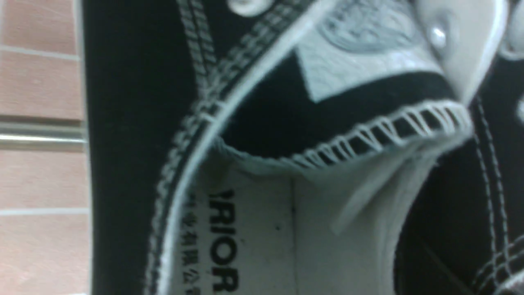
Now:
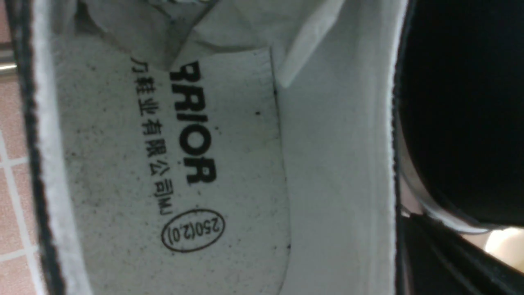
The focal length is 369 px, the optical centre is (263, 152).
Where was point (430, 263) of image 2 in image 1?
on the gripper
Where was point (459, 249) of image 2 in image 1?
on the gripper
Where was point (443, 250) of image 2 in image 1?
on the gripper
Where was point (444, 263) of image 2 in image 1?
on the gripper
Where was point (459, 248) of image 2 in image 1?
on the gripper
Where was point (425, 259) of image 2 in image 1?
on the gripper
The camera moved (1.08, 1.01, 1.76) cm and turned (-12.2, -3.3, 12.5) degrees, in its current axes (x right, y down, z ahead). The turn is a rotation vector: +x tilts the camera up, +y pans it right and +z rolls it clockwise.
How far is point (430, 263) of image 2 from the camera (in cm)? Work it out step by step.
Match in image 1: it moves with the camera, so can't triangulate
Depth: about 9.1 cm
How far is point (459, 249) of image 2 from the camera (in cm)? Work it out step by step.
Match in image 1: it moves with the camera, so can't triangulate
Depth: about 9.6 cm
